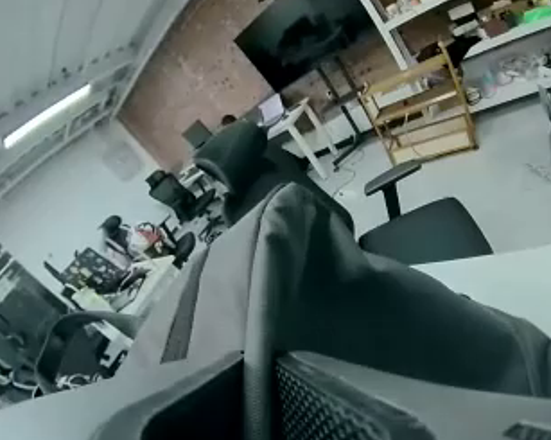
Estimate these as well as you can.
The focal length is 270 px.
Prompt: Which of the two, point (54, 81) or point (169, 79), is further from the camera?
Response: Point (169, 79).

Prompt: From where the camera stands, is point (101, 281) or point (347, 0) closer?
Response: Point (101, 281).

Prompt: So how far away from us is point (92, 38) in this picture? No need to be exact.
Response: 2.4 metres.

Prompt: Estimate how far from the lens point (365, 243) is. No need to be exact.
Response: 1.2 metres.

